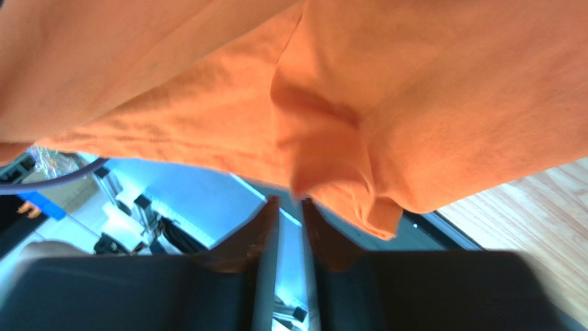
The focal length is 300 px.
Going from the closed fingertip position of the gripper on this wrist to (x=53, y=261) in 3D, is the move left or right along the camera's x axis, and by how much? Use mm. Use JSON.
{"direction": "left", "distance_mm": 27}

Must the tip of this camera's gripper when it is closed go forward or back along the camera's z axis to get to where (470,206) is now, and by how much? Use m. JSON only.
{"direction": "forward", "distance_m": 0.036}

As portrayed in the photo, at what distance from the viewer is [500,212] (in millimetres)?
177

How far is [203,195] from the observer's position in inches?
16.85

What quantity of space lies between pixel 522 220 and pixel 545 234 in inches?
0.57

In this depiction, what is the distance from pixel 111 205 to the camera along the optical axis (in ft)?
2.740

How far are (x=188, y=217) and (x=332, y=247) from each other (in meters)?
0.553

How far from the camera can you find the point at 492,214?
0.182m

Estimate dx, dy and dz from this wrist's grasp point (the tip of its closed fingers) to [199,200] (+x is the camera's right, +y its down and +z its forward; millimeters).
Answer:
(-139, 38, 307)

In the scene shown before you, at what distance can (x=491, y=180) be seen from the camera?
0.161 m

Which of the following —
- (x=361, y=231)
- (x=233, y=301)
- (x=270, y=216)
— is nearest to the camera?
(x=233, y=301)

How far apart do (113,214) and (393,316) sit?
0.973m

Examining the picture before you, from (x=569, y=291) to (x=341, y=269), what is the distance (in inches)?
9.77

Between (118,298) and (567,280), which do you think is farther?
(567,280)

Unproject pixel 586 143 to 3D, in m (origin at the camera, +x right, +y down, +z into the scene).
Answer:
(0.125, -0.009, 0.124)

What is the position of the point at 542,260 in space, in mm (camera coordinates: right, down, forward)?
(163, 62, 189)

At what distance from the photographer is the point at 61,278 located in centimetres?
3.2

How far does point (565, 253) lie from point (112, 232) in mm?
960

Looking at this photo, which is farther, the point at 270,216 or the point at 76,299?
the point at 270,216

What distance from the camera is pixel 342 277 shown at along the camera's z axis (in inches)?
1.68

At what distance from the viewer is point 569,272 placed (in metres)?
0.185

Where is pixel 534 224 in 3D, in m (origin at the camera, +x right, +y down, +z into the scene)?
(0.142, 0.035, 0.171)

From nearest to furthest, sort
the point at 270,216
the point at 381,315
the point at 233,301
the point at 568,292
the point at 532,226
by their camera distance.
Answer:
the point at 381,315 → the point at 233,301 → the point at 270,216 → the point at 532,226 → the point at 568,292

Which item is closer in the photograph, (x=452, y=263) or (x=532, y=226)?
(x=452, y=263)

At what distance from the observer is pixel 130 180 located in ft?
1.973

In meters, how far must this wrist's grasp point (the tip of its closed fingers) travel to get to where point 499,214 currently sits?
0.132
